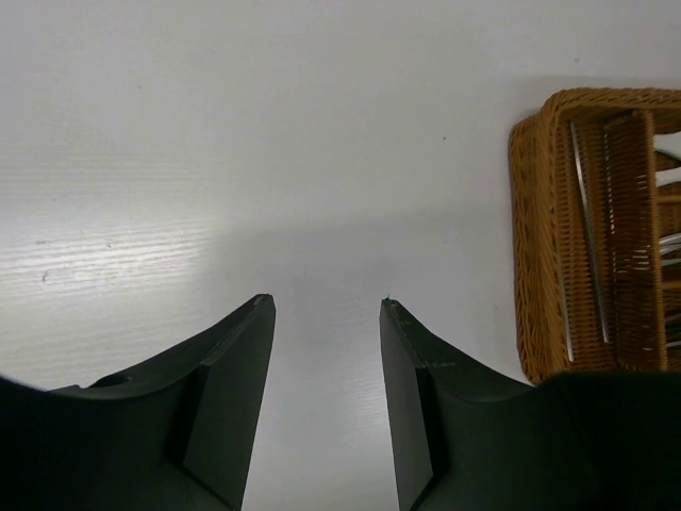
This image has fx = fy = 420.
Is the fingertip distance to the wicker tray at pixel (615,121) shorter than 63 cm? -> Yes
